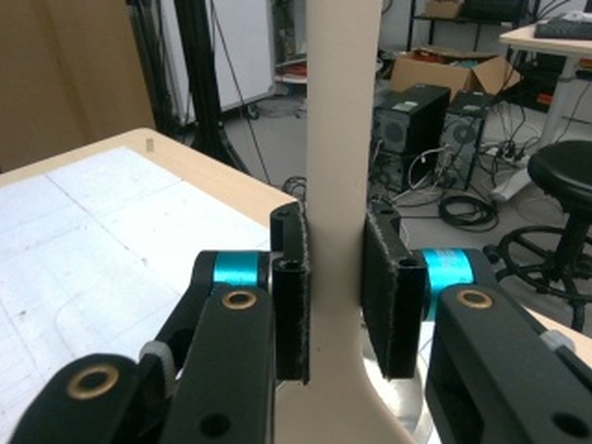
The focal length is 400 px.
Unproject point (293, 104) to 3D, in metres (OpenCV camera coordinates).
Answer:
(-0.020, -0.818, 2.800)

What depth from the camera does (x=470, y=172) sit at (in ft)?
5.535

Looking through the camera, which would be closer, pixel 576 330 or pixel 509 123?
pixel 576 330

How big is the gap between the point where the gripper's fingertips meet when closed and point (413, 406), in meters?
0.211

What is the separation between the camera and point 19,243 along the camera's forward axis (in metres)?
0.467

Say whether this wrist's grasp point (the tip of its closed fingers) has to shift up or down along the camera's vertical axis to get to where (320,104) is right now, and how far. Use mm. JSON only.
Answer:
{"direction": "up", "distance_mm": 32}

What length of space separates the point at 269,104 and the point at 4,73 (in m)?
1.620

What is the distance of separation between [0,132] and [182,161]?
137.4cm

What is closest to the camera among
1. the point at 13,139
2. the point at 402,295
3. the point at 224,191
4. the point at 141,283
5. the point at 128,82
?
the point at 402,295

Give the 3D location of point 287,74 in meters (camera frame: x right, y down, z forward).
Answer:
(-0.059, -1.028, 2.808)

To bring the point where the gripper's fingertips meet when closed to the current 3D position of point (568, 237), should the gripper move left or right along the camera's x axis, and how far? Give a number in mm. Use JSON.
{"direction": "right", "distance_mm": 721}

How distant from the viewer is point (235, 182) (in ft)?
1.881

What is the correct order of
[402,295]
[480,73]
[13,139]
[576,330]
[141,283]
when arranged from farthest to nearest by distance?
[480,73] > [13,139] > [576,330] > [141,283] > [402,295]

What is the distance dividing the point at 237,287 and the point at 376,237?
0.033 metres

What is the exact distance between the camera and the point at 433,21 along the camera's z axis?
2.905 m

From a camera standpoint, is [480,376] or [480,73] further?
[480,73]

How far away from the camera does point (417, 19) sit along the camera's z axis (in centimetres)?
292.9

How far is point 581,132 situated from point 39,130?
97.87 inches

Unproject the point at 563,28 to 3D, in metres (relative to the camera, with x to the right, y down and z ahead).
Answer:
(0.845, -0.612, 1.274)

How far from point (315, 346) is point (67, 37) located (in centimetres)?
197.9

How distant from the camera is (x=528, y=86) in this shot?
8.279 feet

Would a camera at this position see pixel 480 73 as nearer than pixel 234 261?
No

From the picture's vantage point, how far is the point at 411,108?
5.281 feet

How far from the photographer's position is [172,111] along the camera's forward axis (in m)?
1.905

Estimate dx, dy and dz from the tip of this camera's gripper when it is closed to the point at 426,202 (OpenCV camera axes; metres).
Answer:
(0.540, -0.088, 1.584)

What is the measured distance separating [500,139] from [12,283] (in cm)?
224.0

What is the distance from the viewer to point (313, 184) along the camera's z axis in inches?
3.64
